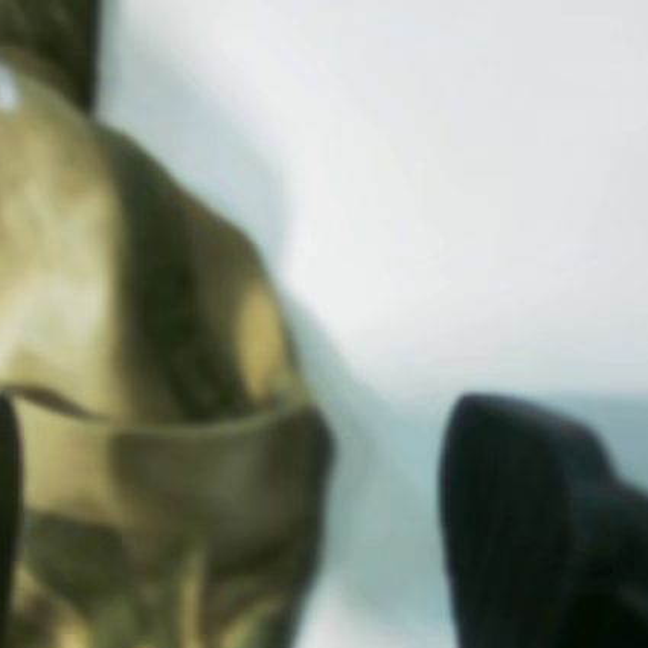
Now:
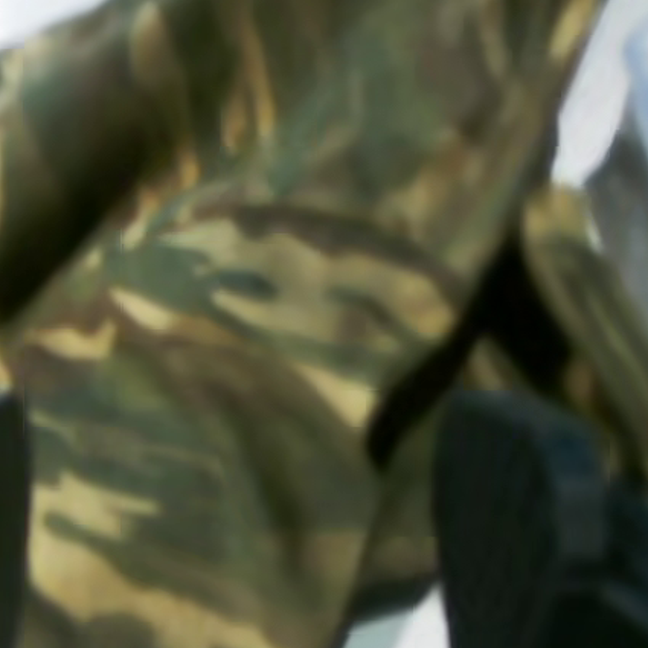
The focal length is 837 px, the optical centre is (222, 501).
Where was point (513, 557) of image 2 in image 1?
on the gripper
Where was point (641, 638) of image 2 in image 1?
on the gripper
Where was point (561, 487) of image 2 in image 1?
on the gripper
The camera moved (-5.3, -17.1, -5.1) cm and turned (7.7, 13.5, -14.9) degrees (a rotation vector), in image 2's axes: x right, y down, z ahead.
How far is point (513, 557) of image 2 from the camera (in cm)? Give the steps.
Same point in image 1: it moves with the camera, so can't triangulate
Depth: about 8.6 cm
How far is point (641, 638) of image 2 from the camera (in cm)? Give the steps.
Same point in image 1: it moves with the camera, so can't triangulate
Depth: about 6.9 cm
